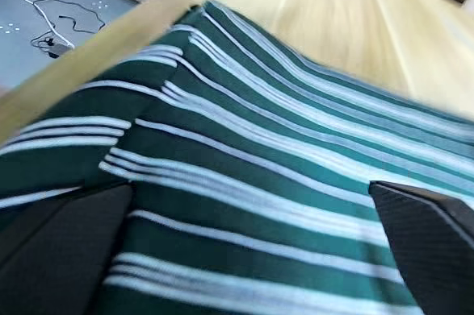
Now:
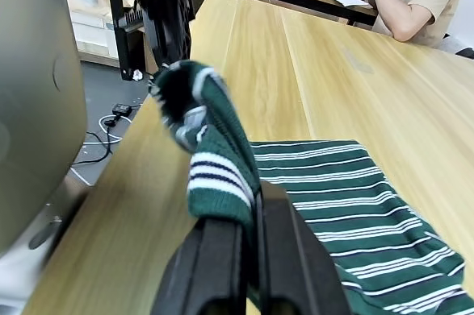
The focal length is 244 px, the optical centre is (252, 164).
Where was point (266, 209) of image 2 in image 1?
on the gripper
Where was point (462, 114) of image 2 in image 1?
out of view
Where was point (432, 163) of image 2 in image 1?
out of view
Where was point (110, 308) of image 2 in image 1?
out of view
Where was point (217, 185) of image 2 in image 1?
moved
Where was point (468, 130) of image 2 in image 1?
out of view
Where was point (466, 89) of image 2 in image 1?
out of view
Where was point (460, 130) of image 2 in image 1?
out of view
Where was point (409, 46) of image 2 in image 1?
out of view
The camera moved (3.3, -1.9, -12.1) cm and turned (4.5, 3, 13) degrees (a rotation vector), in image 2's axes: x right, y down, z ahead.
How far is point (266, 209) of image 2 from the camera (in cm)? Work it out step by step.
In image 1: it moves with the camera, so can't triangulate
Depth ≈ 6.8 cm
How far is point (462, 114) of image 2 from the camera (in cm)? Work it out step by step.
In image 1: out of view, so can't triangulate
Depth ≈ 47.3 cm
